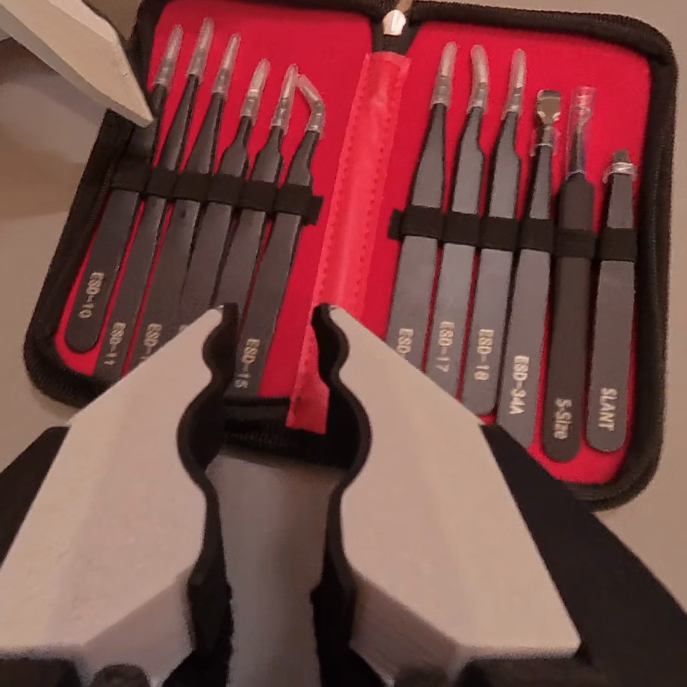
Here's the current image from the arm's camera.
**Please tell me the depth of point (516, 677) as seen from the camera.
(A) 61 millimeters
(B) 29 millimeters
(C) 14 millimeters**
A

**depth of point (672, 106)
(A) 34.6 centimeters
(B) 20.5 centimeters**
B

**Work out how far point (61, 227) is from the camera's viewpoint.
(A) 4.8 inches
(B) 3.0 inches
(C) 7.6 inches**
C

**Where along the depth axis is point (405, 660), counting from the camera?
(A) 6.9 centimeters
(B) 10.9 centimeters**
A

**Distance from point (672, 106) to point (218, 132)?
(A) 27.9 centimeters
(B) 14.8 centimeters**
B

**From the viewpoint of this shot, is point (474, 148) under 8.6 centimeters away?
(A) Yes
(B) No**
B

